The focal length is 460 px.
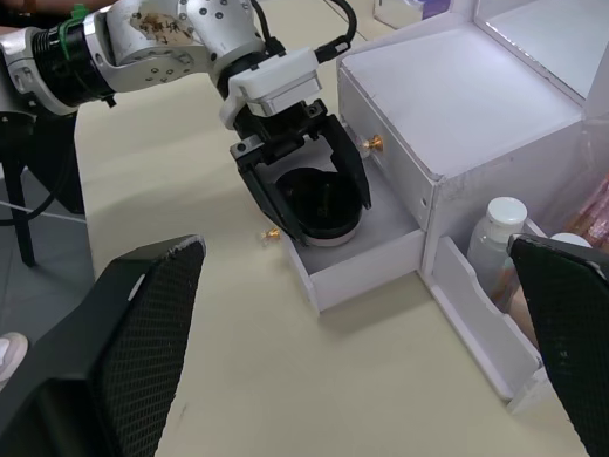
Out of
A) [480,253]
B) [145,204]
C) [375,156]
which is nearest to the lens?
[480,253]

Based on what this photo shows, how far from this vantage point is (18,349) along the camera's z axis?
1111 millimetres

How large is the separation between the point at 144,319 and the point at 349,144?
284mm

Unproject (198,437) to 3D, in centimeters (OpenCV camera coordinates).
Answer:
(-7.1, 13.9, 31.4)

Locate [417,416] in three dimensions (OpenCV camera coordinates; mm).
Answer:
(76, 126, 313)

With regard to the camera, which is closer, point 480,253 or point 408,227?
point 480,253

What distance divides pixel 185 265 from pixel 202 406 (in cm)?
26.8

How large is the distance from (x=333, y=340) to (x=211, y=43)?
0.231 meters

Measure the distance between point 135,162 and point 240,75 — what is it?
24.2 centimetres

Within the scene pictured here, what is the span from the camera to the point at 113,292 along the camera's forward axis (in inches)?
2.77

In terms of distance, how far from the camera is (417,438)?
0.998 ft

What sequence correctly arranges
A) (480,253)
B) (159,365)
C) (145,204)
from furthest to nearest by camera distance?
(145,204) > (480,253) > (159,365)

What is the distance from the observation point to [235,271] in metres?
0.392

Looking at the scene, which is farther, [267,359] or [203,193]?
[203,193]

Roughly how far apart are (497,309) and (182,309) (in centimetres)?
24.9

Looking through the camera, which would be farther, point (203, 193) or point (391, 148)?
point (203, 193)

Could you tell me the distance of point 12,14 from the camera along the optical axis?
845 mm

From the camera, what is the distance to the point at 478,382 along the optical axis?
32.3 cm

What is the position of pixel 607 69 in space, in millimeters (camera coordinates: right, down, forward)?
(189, -99, 274)

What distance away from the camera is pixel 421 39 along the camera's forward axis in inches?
15.12

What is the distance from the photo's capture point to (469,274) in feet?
0.997

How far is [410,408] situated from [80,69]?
0.330m

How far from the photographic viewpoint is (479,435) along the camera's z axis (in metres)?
0.303
